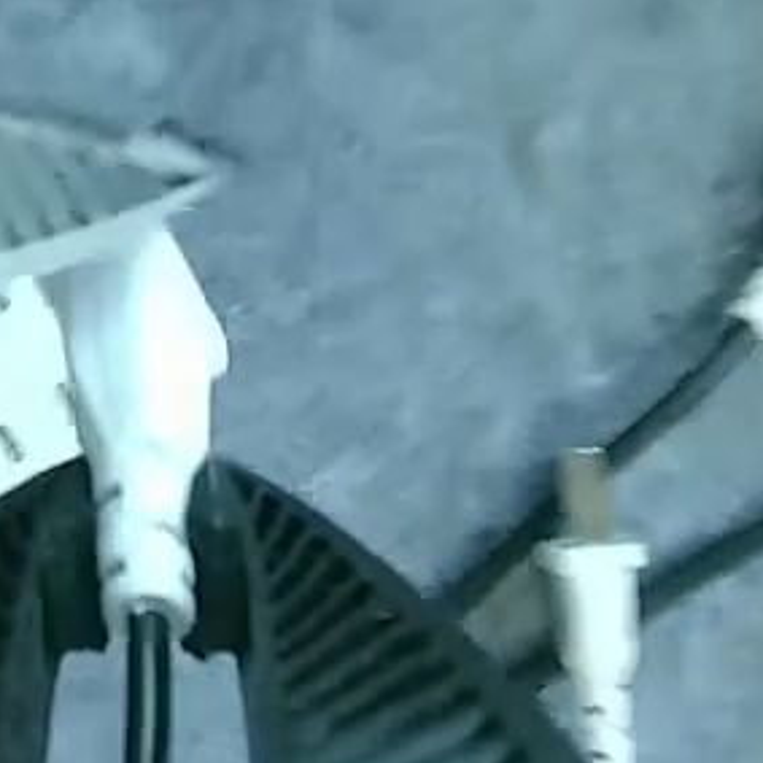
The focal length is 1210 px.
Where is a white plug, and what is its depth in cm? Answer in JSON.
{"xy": [141, 332], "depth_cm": 12.5}
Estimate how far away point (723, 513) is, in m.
0.220
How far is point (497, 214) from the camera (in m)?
0.226
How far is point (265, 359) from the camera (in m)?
0.221
